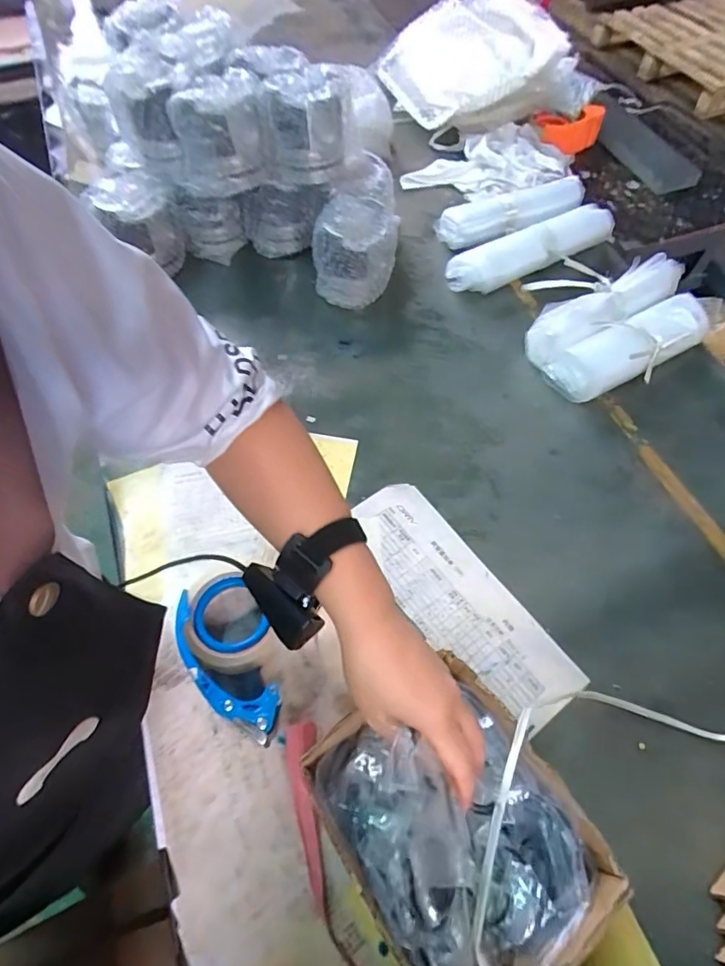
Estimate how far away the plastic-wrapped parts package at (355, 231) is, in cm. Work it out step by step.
Opposite edges: (365, 152), (346, 309)
Physical span ~ 24.5 cm
Span in pixels = sqrt((365 - 346)**2 + (309 - 152)**2) = 158 px
Focal length ~ 490 px
Distance = focal length * physical span / span in pixels = 490 * 24.5 / 158 = 76.0 cm
